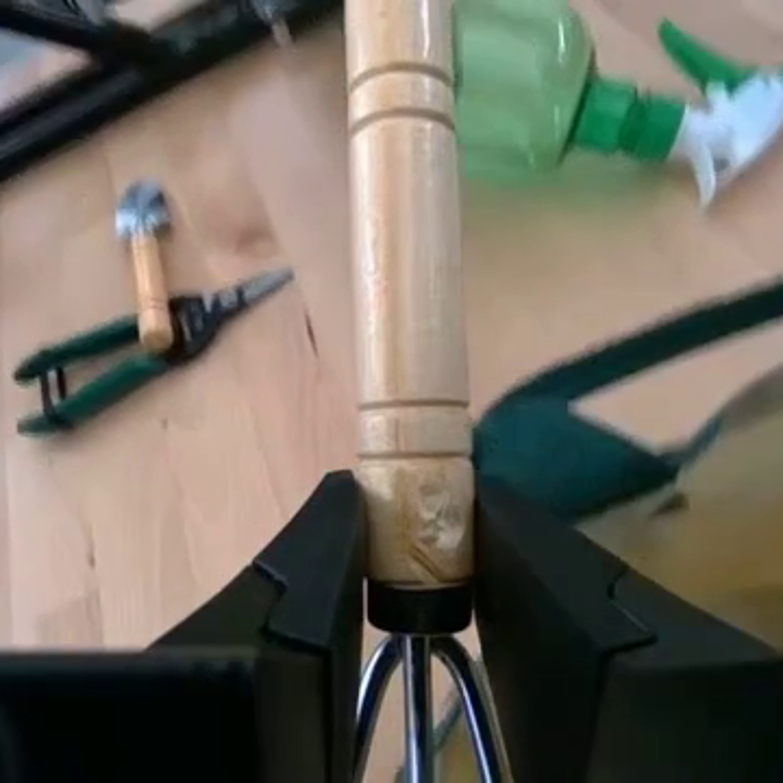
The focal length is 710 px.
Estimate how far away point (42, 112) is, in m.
0.544
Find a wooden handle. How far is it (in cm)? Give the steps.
Position in the image: (414, 470)
Edge pixels: (357, 295), (461, 292)
Apparent size = sqrt((461 - 357)^2 + (295 - 292)^2) = 104 px
Real size: about 1.5 cm
Distance = focal length * real size / apparent size = 710 * 1.5 / 104 = 10.2 cm
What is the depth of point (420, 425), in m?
0.099
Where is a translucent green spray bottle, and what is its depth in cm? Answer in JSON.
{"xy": [540, 107], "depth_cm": 31.9}
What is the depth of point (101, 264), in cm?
45.1
